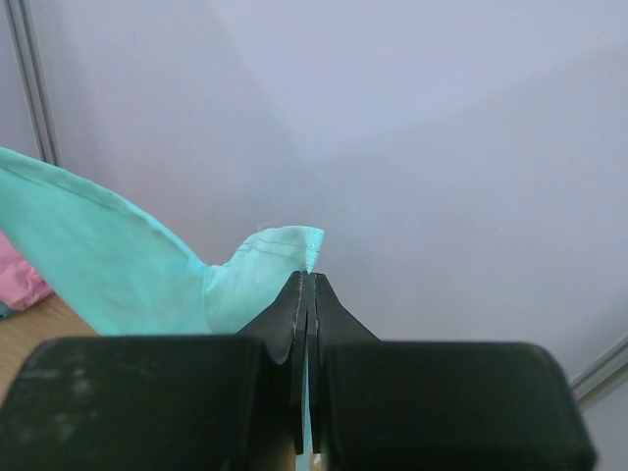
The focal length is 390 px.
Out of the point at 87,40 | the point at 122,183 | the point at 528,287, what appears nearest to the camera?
the point at 528,287

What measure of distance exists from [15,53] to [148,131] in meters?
0.302

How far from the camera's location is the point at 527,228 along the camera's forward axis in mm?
548

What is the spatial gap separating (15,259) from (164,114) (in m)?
0.397

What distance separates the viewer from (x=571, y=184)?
0.498 metres

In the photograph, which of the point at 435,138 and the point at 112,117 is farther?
the point at 112,117

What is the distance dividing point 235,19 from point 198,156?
25.8 centimetres

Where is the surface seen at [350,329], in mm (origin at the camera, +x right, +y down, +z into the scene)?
(8, 22, 89)

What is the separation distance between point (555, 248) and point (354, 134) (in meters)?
0.336

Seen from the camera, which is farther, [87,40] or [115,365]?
[87,40]

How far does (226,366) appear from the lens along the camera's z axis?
0.033 m

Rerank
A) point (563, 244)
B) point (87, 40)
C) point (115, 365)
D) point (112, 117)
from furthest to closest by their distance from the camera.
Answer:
point (112, 117) → point (87, 40) → point (563, 244) → point (115, 365)

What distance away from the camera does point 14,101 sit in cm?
79.2

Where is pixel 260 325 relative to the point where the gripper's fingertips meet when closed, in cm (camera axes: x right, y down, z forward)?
(-1.0, 0.3, -5.9)

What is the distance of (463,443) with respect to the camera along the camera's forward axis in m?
0.029

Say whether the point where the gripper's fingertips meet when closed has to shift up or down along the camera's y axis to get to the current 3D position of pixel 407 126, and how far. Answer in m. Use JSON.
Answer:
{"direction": "up", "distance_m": 0.174}

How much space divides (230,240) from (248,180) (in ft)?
0.533

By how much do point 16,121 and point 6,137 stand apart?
0.041 m

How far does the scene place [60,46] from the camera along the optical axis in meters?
0.739

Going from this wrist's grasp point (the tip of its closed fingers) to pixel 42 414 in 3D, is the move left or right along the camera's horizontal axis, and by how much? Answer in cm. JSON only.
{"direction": "left", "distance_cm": 1.9}

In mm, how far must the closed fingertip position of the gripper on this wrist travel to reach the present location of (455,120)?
453

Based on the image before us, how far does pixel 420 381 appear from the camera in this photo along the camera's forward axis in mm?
32

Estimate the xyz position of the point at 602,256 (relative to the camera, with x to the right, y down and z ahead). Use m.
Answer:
(0.397, 0.030, 0.525)

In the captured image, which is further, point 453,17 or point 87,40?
point 87,40

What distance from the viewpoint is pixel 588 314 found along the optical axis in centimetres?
57.2

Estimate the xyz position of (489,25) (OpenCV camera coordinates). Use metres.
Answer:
(0.208, -0.251, 0.454)

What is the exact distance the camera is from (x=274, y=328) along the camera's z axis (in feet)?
0.292
